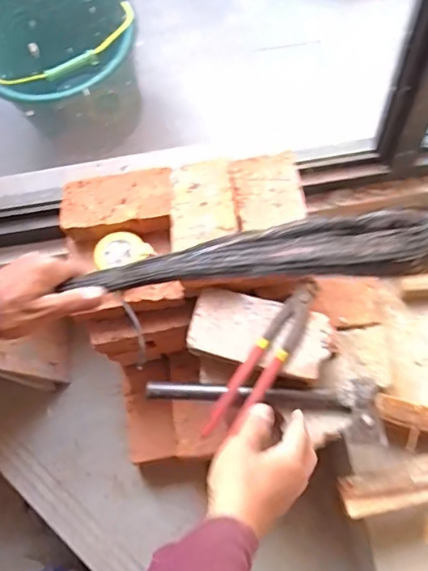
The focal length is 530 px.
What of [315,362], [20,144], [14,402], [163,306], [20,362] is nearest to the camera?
[315,362]

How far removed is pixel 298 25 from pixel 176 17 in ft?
0.914

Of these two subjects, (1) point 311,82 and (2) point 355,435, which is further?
(1) point 311,82

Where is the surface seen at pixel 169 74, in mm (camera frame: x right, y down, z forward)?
(-95, -455, 1111)

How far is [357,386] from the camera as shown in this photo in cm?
63.0

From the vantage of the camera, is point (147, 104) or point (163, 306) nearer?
point (163, 306)

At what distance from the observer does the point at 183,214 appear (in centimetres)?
65.8

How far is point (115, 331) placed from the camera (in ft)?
2.469

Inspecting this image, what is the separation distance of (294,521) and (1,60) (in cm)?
95.5

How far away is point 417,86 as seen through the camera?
622mm

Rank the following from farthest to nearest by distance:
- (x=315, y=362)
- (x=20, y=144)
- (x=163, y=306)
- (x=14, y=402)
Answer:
(x=20, y=144), (x=14, y=402), (x=163, y=306), (x=315, y=362)

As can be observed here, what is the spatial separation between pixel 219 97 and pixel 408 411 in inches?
29.64

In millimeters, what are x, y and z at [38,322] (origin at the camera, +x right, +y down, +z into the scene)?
(-155, 32, 479)

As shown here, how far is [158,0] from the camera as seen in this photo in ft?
3.896

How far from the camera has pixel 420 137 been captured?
0.750 meters

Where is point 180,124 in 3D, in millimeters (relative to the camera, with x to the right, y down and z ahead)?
(-72, -354, 1145)

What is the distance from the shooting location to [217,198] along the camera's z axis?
65.3cm

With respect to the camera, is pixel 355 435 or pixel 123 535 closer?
pixel 355 435

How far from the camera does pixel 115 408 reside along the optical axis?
0.978 meters

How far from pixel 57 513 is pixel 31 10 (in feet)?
2.870

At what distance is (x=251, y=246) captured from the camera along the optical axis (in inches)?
19.16

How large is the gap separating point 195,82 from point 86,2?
28.3 centimetres

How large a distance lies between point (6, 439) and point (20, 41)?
71.0 cm
